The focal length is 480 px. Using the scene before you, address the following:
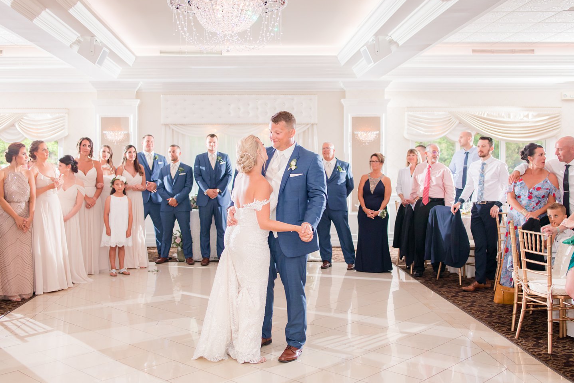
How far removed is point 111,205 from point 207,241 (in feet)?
5.51

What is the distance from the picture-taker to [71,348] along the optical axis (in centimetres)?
374

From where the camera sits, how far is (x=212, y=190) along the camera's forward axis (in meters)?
7.56

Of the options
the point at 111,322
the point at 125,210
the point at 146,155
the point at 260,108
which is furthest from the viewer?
the point at 260,108

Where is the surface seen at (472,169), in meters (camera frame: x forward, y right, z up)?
(6.07, 2.35, 0.29)

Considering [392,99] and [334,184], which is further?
[392,99]

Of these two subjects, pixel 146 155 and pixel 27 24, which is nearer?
pixel 27 24

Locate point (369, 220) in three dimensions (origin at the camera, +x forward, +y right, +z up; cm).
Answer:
(675, 116, -41)

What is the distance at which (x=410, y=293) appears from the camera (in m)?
5.61

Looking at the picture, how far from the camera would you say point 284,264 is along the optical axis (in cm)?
352

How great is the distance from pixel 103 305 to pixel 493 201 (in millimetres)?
4595

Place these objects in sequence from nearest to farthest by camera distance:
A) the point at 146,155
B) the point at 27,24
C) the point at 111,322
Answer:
the point at 111,322 < the point at 27,24 < the point at 146,155

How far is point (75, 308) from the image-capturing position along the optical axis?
16.1 feet

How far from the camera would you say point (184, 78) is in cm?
930

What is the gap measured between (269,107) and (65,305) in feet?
19.3

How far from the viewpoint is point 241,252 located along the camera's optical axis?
3.48 m

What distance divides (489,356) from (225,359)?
1.96 metres

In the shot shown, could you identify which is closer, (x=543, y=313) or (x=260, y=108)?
(x=543, y=313)

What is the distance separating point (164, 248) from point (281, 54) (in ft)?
14.1

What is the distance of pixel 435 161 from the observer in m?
6.51

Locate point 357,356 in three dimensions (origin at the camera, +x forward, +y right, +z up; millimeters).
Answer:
(3561, 523, -1230)

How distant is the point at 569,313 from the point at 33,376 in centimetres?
432

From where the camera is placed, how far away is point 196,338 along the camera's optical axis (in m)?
4.00
